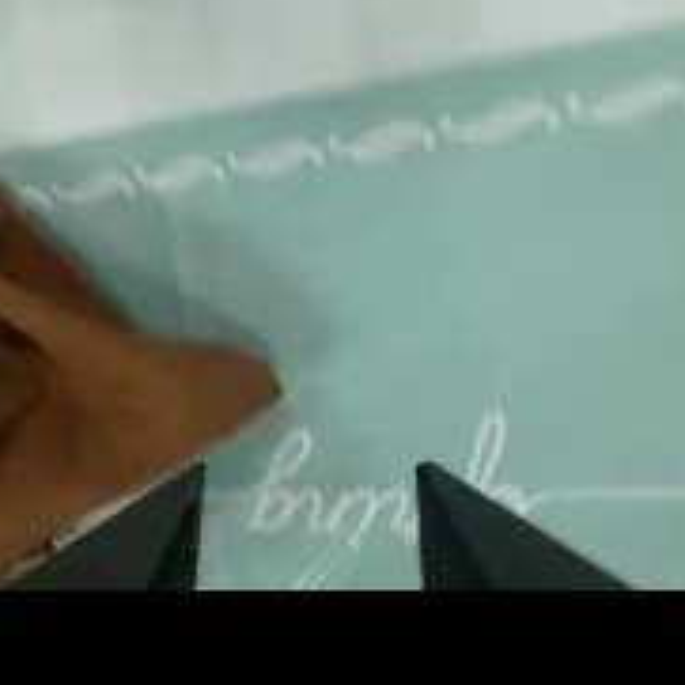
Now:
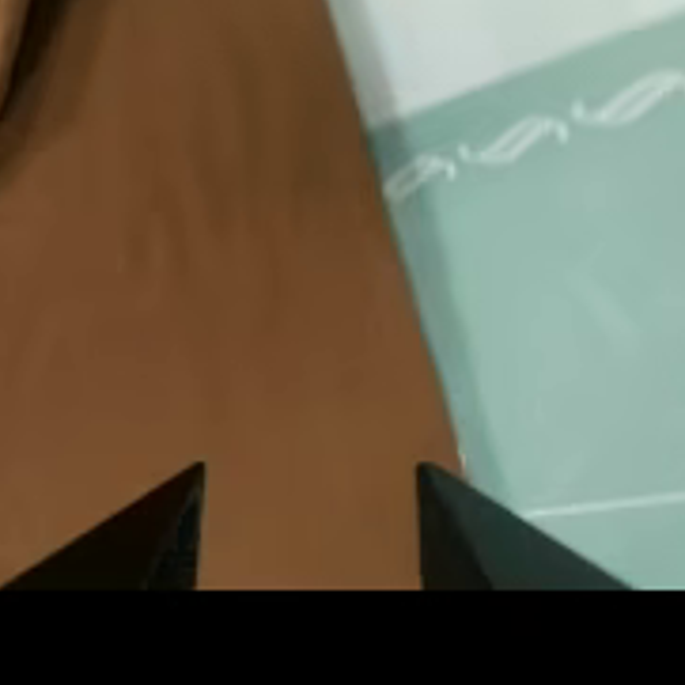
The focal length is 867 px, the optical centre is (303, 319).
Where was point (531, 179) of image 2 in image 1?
[647, 153]
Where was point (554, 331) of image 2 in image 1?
[636, 318]
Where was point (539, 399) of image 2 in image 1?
[603, 385]
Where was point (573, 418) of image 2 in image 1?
[636, 409]
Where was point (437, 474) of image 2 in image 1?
on the gripper
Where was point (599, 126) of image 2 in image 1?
out of view
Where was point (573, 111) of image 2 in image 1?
out of view
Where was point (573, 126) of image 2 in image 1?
out of view
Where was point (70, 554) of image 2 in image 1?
on the gripper
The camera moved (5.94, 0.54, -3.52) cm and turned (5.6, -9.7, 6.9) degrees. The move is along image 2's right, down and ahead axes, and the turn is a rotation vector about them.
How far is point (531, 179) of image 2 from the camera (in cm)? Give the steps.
Same point in image 1: (647, 153)
Lens distortion: small
Without the rotation = (647, 153) rotated by (-5.6, 9.7, -6.9) degrees = (803, 177)
Shift in x = 803 - 531 = 272 px
Pixels from centre = 803 - 303 = 500 px
Depth = (focal length × move right - pixels from centre × move ahead) / shift = (867 × 5.94 - 500 × (-3.52)) / 272 = (5149.98 - (-1760)) / 272 = 6909.98 / 272 = 25.4 cm
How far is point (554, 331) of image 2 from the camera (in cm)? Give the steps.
Same point in image 1: (636, 318)
Lens distortion: small
Without the rotation = (636, 318) rotated by (-5.6, 9.7, -6.9) degrees = (821, 354)
Shift in x = 821 - 554 = 267 px
Pixels from centre = 821 - 303 = 518 px
Depth = (focal length × move right - pixels from centre × move ahead) / shift = (867 × 5.94 - 518 × (-3.52)) / 267 = (5149.98 - (-1823.36)) / 267 = 6973.34 / 267 = 26.1 cm
